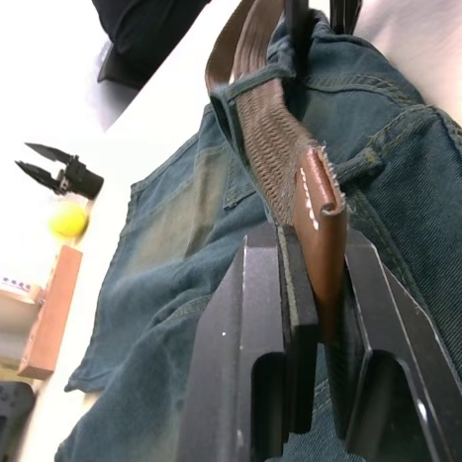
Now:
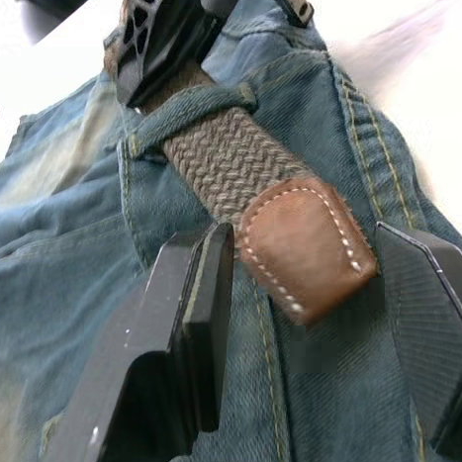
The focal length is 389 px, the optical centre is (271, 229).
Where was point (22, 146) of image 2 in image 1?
[138, 212]
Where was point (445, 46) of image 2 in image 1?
out of view
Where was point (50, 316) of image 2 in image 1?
hidden
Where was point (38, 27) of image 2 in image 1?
[115, 98]
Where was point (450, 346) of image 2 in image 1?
on the gripper
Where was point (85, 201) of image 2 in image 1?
[226, 259]
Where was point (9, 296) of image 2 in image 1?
[182, 347]
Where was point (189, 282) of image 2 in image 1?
on the gripper
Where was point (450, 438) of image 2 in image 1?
on the gripper
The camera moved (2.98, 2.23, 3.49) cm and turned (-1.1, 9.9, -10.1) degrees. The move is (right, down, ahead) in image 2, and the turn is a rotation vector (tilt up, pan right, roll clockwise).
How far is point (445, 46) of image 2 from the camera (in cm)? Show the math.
In image 1: out of view, so can't triangulate
Depth ≈ 14.5 cm
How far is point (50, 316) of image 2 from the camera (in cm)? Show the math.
In image 1: hidden, so can't triangulate
Depth ≈ 19.7 cm
